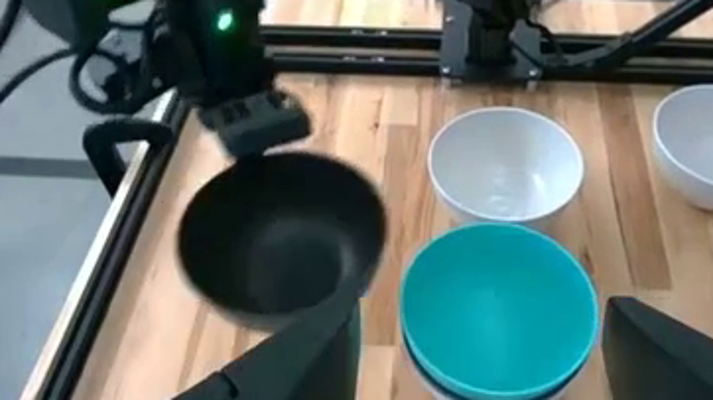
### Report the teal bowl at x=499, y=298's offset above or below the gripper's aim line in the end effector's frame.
down 19.2 centimetres

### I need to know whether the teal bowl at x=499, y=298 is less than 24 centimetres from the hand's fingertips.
nope

